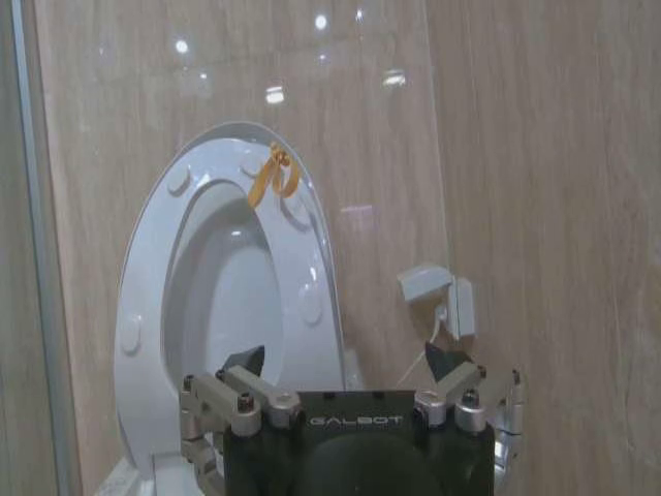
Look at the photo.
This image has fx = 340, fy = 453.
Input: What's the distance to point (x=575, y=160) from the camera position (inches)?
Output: approx. 16.2 inches
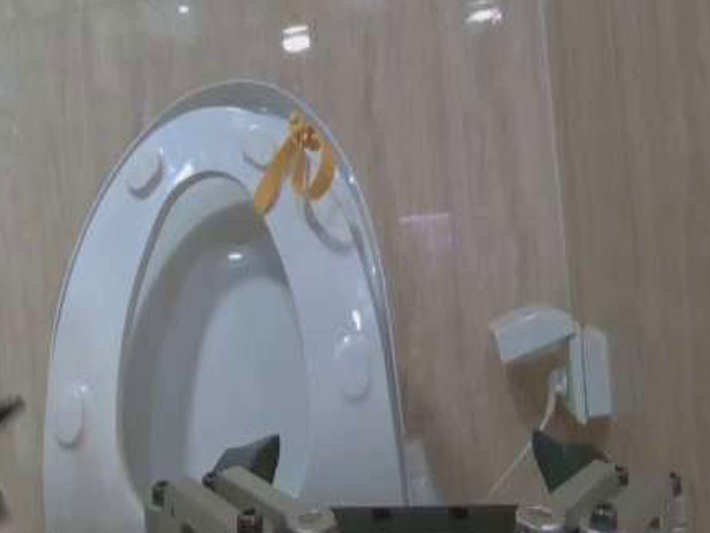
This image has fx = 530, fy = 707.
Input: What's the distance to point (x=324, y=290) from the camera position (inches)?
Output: approx. 21.3 inches
